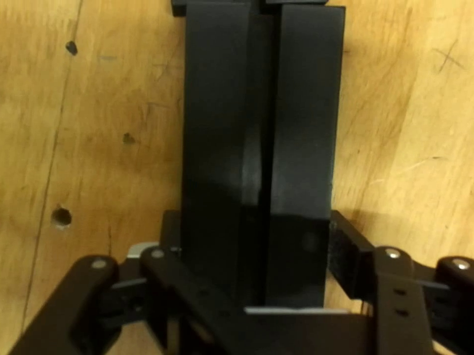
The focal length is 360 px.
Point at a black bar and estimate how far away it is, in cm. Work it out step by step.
Position in the image: (311, 30)
Edges: (273, 154), (333, 157)
Span in the image = sqrt((333 - 273)**2 + (157 - 154)**2) = 60 px
Physical span ~ 2.5 cm
Distance = focal length * physical span / span in the image = 360 * 2.5 / 60 = 15.0 cm
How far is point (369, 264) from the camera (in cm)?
12.2
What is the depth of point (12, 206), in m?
0.170
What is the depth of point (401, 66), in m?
0.161
